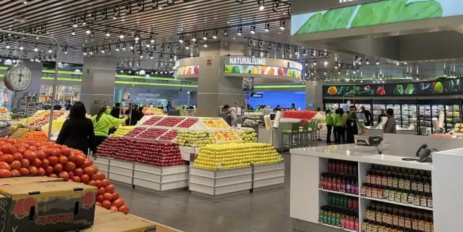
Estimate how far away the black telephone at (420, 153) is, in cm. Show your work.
Opposite edges: (401, 159), (438, 150)
Real size across the line of sight ≈ 40.2 cm
Size in the image = √((438 - 401)² + (159 - 150)²) = 38 px
Focal length ≈ 340 px
Depth = focal length · real size / size in the image = 340 · 40.2 / 38 = 359.7 cm
